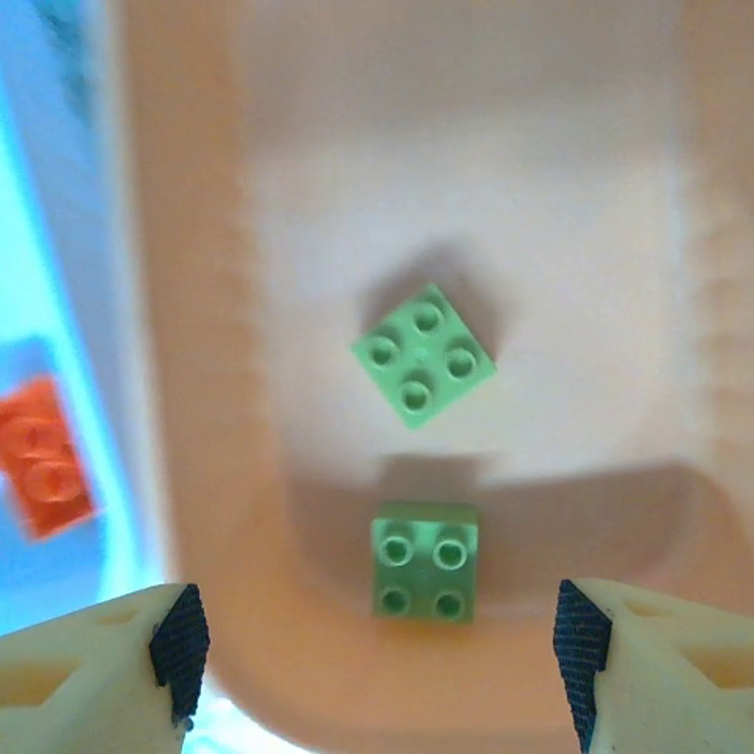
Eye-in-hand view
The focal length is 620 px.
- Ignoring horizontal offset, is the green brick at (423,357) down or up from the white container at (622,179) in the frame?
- down
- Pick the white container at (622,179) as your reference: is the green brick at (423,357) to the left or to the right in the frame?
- left
